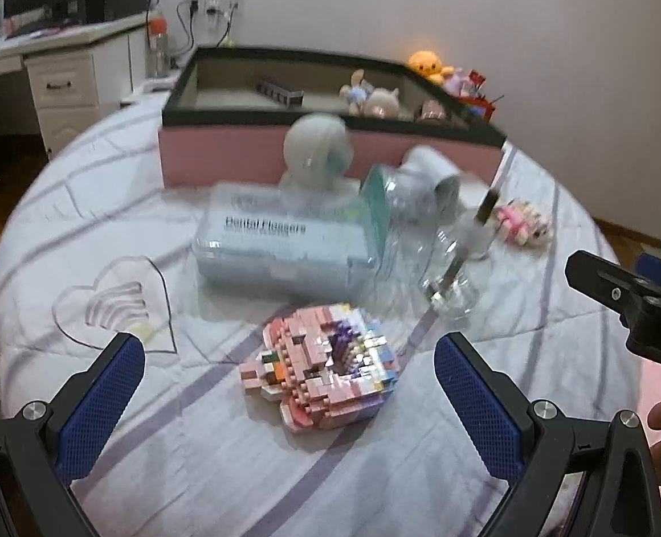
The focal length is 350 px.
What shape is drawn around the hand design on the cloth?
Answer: A heart outline
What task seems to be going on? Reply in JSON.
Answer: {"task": "picking up or placing a block-built toy on the table"}
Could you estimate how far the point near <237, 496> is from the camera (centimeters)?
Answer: Its depth is about 10.6 cm.
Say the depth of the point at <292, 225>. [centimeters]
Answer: Close to 17.1 cm.
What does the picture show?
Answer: A black gripper with blue pads reaches toward a pastel block-built toy on a white cloth-covered table, with a clear plastic case, glassware and a pink box behind it.
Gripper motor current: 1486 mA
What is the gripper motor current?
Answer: The gripper motor current is 1486 mA.
